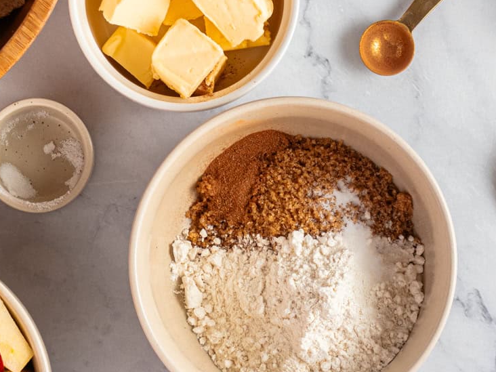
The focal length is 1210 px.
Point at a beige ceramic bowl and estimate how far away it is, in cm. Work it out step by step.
Location: (171, 222)
Edge pixels: (137, 307), (442, 198)
Apparent size = √((442 - 137)² + (307 - 198)²) = 324 px
Physical size ≈ 13.0 cm
Distance from the camera = focal length · physical size / apparent size = 1210 · 13.0 / 324 = 48.5 cm
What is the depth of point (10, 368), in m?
0.472
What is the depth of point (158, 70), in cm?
47.5
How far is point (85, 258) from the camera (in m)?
0.520
